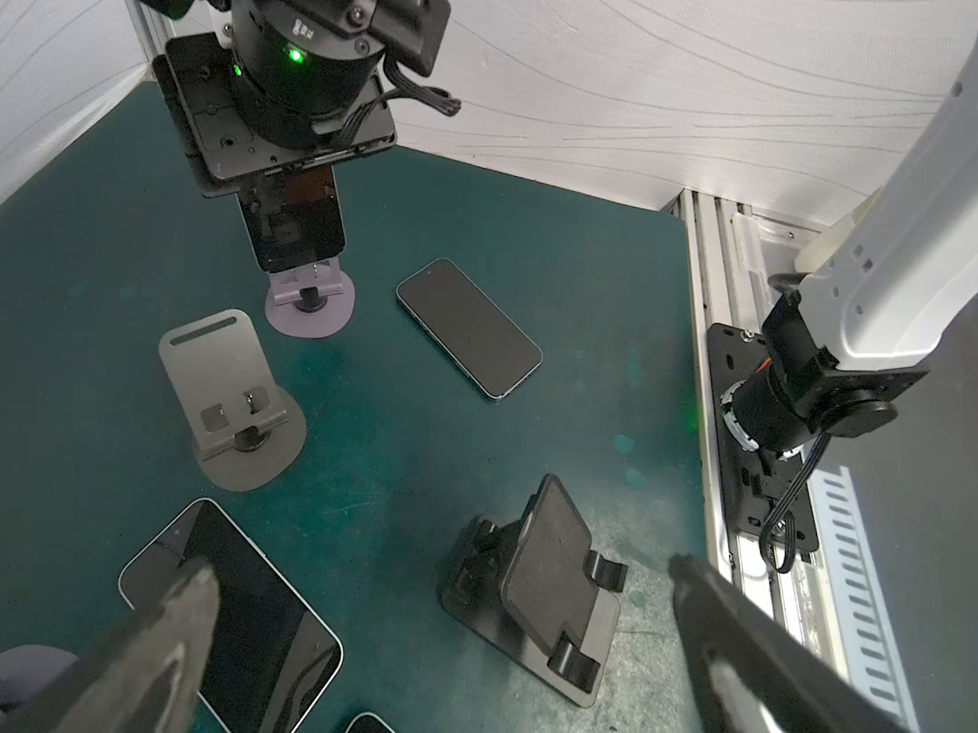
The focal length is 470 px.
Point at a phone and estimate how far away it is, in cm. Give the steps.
Position in the image: (458, 315)
Edge pixels: (415, 274), (522, 380)
Size in pixels = √((522 - 415)² + (380 - 274)²) = 151 px
True size ≈ 14.7 cm
Distance = focal length × true size / size in pixels = 470 × 14.7 / 151 = 45.8 cm
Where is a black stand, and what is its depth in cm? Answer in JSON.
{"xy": [532, 587], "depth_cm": 24.0}
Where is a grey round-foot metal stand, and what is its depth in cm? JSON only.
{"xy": [240, 471], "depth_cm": 35.7}
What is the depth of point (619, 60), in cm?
51.8
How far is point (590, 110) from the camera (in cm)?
56.5
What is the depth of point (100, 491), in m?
0.340
